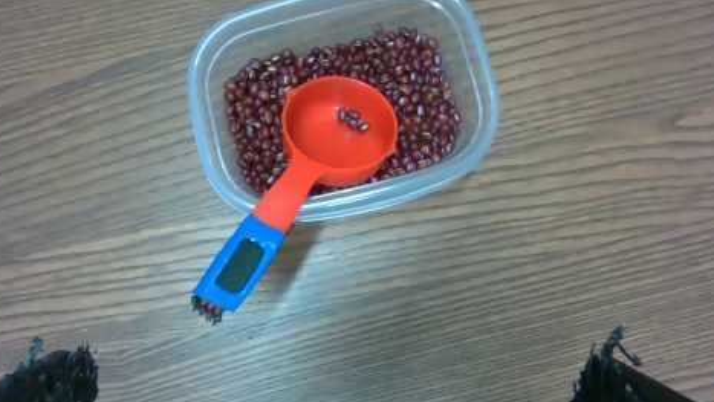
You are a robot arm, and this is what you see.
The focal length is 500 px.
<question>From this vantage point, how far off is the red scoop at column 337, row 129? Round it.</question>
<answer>0.29 meters</answer>
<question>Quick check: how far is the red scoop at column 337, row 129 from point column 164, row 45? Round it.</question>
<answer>0.14 meters</answer>
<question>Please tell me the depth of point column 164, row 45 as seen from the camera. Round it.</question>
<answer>0.33 meters</answer>
